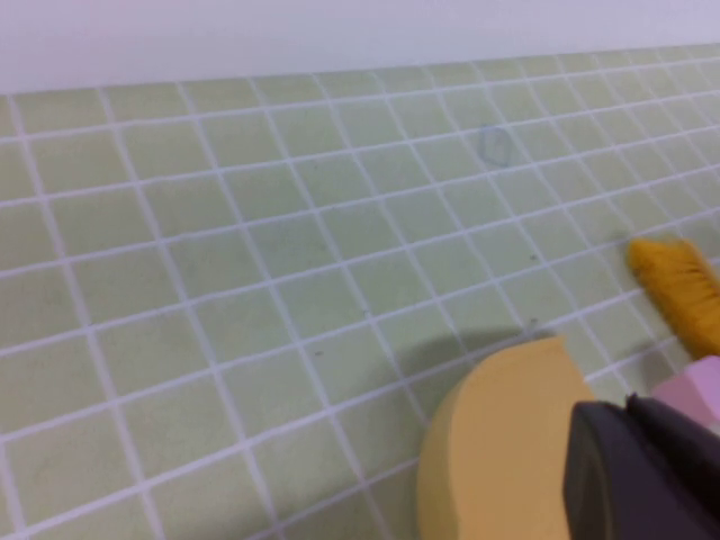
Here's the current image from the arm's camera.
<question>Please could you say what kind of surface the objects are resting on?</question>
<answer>They are on a greyish-green tiled surface with pale grid lines.</answer>
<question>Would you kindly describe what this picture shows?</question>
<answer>A dark gripper is at the lower right near a tan object with a curved side, with an orange-yellow item and a pink item close by on a tiled surface.</answer>
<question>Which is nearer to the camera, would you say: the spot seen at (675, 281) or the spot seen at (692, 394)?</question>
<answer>the spot seen at (692, 394)</answer>
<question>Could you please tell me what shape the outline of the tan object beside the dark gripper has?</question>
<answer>Rounded on one side</answer>
